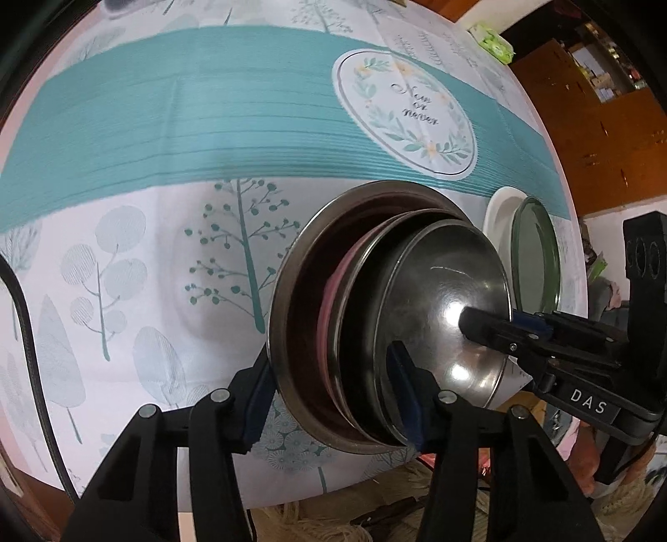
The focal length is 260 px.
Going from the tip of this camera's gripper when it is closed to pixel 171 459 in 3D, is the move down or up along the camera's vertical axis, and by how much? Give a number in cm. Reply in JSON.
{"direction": "down", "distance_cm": 2.2}

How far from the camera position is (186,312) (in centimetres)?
14.2

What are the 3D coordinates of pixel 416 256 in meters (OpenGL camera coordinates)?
(0.040, 0.013, -0.116)

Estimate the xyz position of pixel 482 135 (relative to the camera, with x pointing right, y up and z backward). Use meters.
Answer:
(0.213, 0.209, -0.273)

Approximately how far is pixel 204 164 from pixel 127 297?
0.346 feet

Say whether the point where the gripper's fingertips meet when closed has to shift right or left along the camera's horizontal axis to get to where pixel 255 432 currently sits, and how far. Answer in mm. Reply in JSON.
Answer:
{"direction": "left", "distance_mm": 25}

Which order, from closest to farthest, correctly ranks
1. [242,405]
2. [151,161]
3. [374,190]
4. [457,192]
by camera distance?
[242,405], [374,190], [151,161], [457,192]

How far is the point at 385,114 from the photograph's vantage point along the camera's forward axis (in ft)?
0.692

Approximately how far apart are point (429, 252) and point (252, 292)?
0.353 feet

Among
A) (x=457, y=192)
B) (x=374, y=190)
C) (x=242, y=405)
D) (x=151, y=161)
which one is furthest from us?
(x=457, y=192)

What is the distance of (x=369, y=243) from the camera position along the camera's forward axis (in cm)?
9.6

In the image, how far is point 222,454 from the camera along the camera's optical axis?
0.050 m

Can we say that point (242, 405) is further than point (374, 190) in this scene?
No

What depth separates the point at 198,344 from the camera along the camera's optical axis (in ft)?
0.469

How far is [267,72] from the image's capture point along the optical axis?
0.172 m

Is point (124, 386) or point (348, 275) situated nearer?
point (348, 275)

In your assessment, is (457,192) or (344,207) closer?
(344,207)

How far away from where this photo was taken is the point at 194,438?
0.172 feet

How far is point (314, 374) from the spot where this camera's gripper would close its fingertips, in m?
0.029

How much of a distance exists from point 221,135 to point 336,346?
0.561 feet

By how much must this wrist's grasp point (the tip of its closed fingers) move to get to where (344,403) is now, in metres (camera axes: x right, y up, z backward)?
(0.005, -0.013, 0.037)

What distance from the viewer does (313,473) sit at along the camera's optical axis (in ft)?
0.522

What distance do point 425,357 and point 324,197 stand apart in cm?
12.8

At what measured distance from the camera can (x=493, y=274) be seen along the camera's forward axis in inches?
5.06

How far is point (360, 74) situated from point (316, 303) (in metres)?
0.257

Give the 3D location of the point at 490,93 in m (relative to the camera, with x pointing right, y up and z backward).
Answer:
(0.306, 0.365, -0.320)
